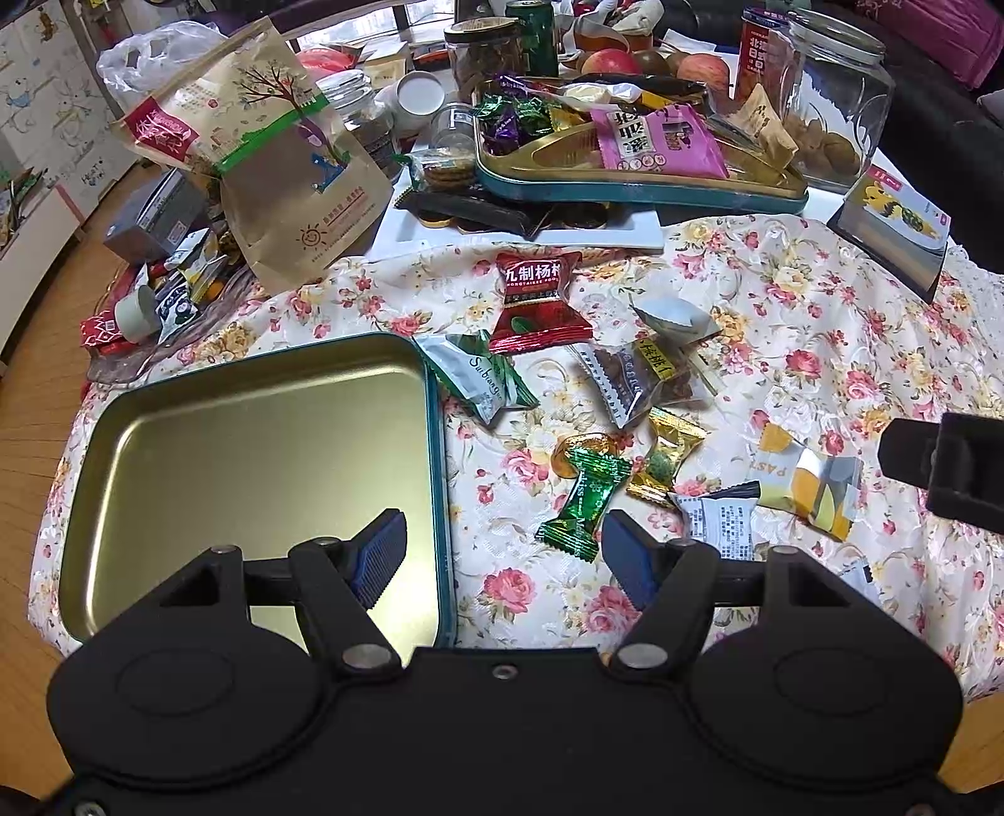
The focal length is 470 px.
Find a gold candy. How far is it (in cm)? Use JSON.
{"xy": [678, 437], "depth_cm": 23.7}
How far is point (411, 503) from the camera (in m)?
0.251
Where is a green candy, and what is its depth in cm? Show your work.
Pixel: (601, 471)
Opposite edges: (563, 550), (602, 453)
Apparent size = sqrt((602 - 563)^2 + (550 - 453)^2) = 105 px
True size ≈ 5.5 cm
Depth = focal length * true size / apparent size = 470 * 5.5 / 105 = 24.6 cm
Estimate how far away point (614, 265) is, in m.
0.324
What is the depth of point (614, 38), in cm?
48.1
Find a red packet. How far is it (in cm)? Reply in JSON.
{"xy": [538, 318], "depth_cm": 28.3}
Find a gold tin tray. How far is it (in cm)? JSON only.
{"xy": [263, 454], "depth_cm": 27.7}
